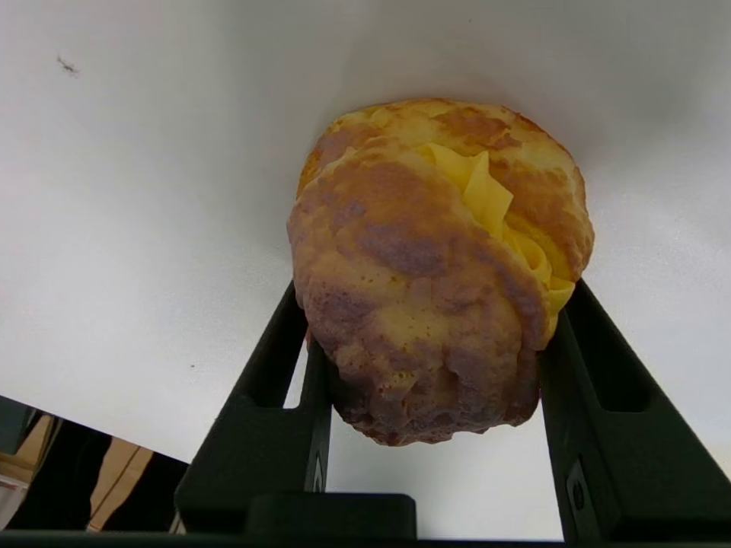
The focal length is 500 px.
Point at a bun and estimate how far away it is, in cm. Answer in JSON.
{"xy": [441, 237], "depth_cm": 8.7}
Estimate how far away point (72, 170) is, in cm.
13.4
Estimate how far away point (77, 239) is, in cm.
15.2
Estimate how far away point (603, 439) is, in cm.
7.6
